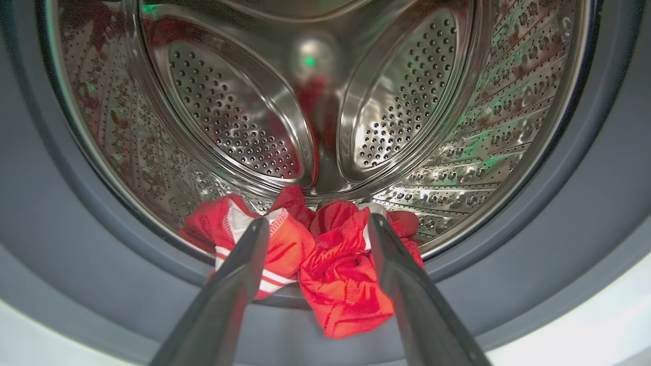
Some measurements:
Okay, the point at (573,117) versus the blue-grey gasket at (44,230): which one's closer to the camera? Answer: The blue-grey gasket at (44,230).
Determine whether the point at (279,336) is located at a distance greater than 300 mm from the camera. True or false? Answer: False.
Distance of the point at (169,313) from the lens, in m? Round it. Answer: 0.15 m.
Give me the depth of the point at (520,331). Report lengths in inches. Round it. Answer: 6 in.
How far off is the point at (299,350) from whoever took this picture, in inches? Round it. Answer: 7 in.
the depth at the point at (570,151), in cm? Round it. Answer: 15 cm.
